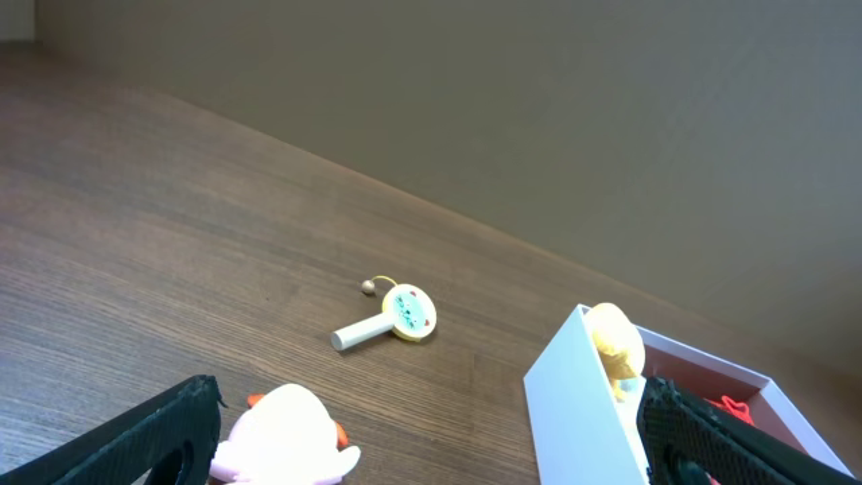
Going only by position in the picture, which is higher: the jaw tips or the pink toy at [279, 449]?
The jaw tips are higher in the picture.
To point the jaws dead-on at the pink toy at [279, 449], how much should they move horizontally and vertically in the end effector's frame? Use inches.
It's 3 inches left and 4 inches down.
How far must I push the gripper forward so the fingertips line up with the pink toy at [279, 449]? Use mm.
Roughly 72 millimeters.
